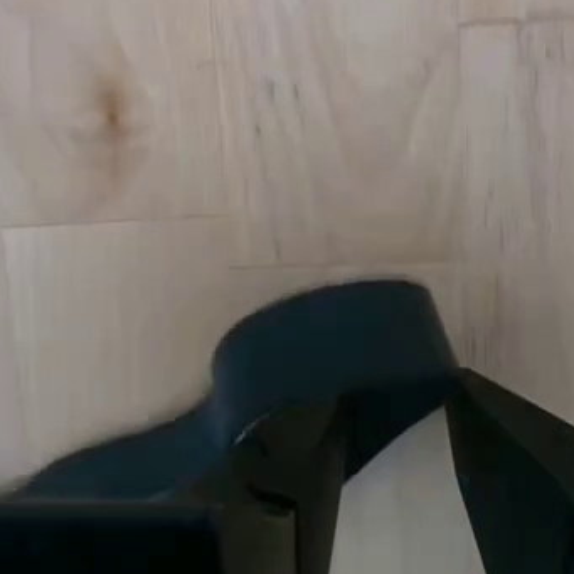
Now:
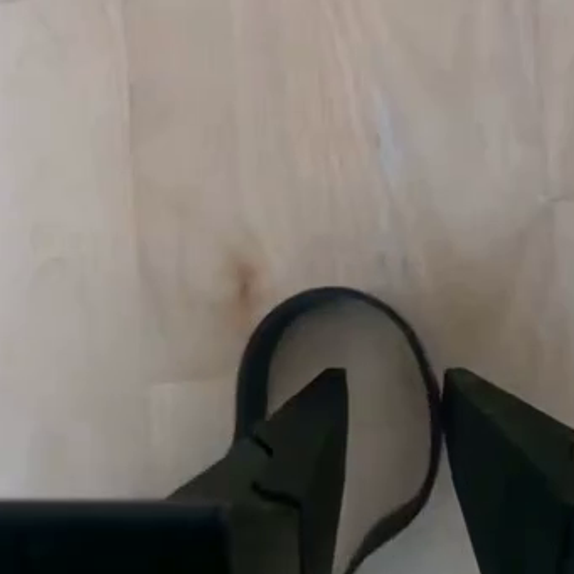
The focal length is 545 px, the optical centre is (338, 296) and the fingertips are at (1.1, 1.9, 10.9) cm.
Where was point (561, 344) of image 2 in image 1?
[459, 183]
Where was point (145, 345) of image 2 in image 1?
out of view
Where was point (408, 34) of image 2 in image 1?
out of view
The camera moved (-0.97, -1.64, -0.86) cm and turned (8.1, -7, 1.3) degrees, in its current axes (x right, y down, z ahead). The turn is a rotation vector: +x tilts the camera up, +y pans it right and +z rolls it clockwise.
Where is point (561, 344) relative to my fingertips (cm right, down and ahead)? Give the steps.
In image 1: (459, 183)
Lens distortion: small
Without the rotation = (459, 183) rotated by (-8.1, 7, -1.3) degrees = (526, 256)
Shift in y = 256 - 344 = -88 px
Pixels from centre = 256 - 296 = -40 px
Depth = (focal length * move down - pixels from centre * move ahead) / shift = (545 * (-1.64) - (-40) * (-0.86)) / (-88) = (-893.8 - 34.4) / (-88) = -928.2 / (-88) = 10.5 cm
Right of the camera = (x - centre x) * depth / focal length = (561 - 338) * 10.5 / 545 = 4.3 cm
Down from the camera = (y - centre y) * depth / focal length = (344 - 296) * 10.5 / 545 = 0.9 cm
From the fingertips = (right, down, depth) - fingertips = (4.3, 0.9, 10.5) - (1.1, 1.9, 10.9) = (3.2, -1.0, -0.4) cm
Is that point where the fingertips would close? maybe
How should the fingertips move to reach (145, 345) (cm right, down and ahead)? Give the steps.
In image 1: out of view, so can't triangulate
Depth ~ 12.4 cm
Right of the camera = (x - centre x) * depth / focal length = (145 - 338) * 12.4 / 545 = -4.4 cm
Down from the camera = (y - centre y) * depth / focal length = (345 - 296) * 12.4 / 545 = 1.1 cm
From the fingertips = (right, down, depth) - fingertips = (-4.4, 1.1, 12.4) - (1.1, 1.9, 10.9) = (-5.5, -0.8, 1.5) cm
Is that point where the fingertips would close? no
